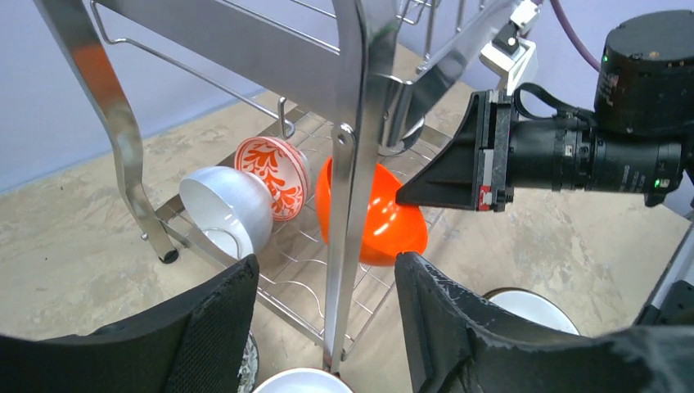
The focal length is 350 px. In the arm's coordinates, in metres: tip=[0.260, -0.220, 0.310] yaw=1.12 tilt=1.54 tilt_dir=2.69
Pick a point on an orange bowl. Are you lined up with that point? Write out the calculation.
Orange bowl: pixel (396, 233)
Going straight down, the gripper lands at: (324, 382)
Gap right in the picture: about 0.059 m
Gap up in the picture: about 0.107 m
Picture right, in the arm's axes = (cos(yaw), sin(yaw)) = (cos(1.12), sin(1.12)) = (0.436, 0.900)
Picture up, in the arm's axes = (-sin(yaw), cos(yaw)) = (-0.900, 0.436)
Move = gap right * picture right + gap up * picture up = 0.059 * (0.436, 0.900) + 0.107 * (-0.900, 0.436) = (-0.071, 0.100) m
Goal = tip + move = (0.260, -0.220) + (-0.071, 0.100) = (0.189, -0.120) m
Length of the move = sqrt((-0.071)^2 + 0.100^2) = 0.123 m
Lined up (within 0.02 m)? 0.123 >= 0.02, so no
